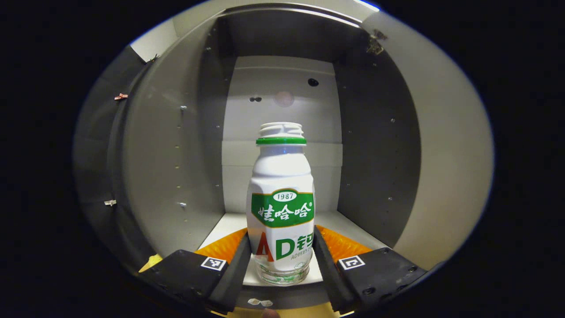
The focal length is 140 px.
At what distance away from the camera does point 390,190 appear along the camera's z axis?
200 mm

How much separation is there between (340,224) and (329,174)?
172 millimetres

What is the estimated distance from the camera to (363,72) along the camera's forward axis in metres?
0.246

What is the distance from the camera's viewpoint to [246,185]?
1.274 ft

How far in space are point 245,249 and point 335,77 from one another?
57.5 centimetres

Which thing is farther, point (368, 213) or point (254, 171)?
point (368, 213)

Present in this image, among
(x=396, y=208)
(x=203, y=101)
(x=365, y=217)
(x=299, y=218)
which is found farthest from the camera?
(x=365, y=217)

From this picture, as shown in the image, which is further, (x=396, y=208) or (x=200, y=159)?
(x=200, y=159)

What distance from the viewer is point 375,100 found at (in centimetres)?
23.2

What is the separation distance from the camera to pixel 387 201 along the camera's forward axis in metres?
0.204

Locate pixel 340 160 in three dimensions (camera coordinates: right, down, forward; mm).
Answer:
(180, -2, 409)

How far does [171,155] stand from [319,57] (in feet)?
1.856

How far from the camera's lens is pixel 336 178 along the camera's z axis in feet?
1.352

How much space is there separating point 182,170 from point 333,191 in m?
0.406

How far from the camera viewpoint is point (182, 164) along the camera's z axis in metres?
0.181

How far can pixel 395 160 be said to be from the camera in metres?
0.192

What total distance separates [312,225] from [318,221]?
296 mm

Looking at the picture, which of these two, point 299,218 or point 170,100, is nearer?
point 299,218

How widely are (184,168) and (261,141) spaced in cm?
17.2

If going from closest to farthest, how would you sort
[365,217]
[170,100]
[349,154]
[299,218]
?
[299,218] → [170,100] → [365,217] → [349,154]

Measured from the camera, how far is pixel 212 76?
239 millimetres

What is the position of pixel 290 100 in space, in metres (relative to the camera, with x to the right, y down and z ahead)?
(0.025, -0.207, 0.396)

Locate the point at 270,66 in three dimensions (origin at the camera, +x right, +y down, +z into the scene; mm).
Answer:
(-40, -368, 387)
